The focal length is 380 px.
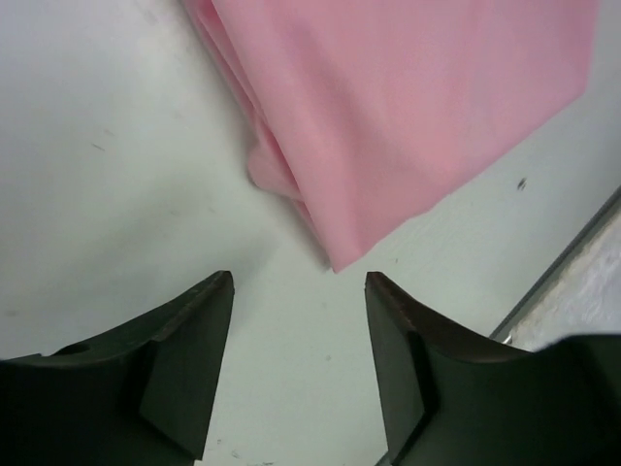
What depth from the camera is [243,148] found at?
0.189 meters

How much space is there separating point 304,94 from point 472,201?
0.167 m

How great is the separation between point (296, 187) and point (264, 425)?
174mm

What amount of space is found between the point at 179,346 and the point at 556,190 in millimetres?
351

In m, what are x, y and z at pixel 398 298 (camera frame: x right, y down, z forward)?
(0.025, 0.018, 0.111)

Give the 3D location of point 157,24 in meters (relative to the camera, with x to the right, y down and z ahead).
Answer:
(-0.063, -0.087, 0.154)

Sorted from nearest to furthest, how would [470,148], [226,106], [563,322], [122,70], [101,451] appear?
[101,451] → [122,70] → [226,106] → [470,148] → [563,322]

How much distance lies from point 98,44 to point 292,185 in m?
0.102

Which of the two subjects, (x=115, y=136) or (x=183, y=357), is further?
(x=115, y=136)

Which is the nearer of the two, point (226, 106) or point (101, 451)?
point (101, 451)

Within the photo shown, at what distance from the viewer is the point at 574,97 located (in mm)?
292

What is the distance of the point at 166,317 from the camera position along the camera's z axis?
0.096 meters

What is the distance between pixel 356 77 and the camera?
0.644 ft

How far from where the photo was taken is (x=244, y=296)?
8.66 inches

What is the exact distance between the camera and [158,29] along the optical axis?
0.155m

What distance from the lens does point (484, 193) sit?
287 mm

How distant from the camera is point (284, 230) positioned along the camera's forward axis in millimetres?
217
